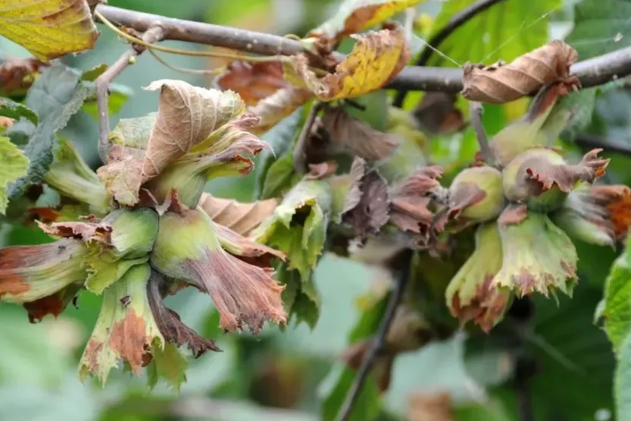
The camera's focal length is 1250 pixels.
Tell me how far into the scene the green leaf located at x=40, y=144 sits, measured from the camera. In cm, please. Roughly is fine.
Looks like 42 cm.

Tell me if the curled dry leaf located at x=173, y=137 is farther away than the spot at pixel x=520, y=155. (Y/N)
N

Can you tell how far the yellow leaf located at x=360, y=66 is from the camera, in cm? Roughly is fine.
Around 43 cm.

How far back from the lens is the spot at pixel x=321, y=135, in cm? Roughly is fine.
About 48 cm from the camera.

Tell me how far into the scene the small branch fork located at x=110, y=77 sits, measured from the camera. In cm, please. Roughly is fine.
Estimated at 42 cm.

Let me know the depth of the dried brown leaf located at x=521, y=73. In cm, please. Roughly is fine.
44 cm, roughly.

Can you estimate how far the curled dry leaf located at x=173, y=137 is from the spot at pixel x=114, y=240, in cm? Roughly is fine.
Straight line: 4 cm.

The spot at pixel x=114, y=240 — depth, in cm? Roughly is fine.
About 38 cm.

